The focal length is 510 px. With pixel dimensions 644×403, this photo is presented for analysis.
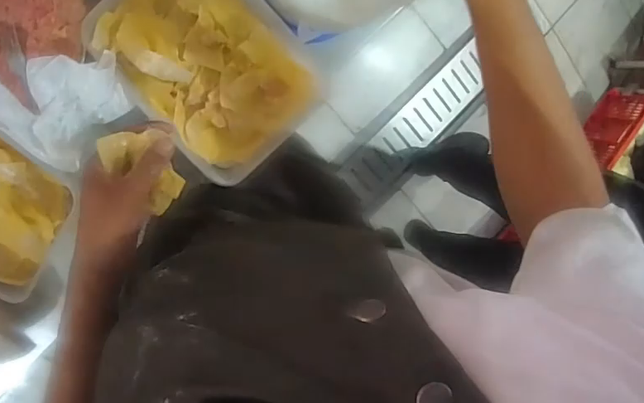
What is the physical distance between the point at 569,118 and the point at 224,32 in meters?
0.358

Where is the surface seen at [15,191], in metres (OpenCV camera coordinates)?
(-0.337, -0.006, 0.488)

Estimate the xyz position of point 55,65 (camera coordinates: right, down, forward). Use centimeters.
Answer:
(-25.1, -12.6, 42.2)

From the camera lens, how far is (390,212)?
5.939 ft

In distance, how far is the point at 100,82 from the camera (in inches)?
16.26

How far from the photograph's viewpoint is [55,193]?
52.9 cm

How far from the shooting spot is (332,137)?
1471mm

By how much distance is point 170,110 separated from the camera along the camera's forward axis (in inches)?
20.76

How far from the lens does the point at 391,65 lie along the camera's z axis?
1.592 meters

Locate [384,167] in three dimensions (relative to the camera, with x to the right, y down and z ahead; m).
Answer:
(0.205, -0.110, 1.671)

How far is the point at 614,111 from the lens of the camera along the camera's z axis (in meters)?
1.570

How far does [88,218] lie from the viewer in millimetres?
384

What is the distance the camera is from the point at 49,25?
0.428 metres
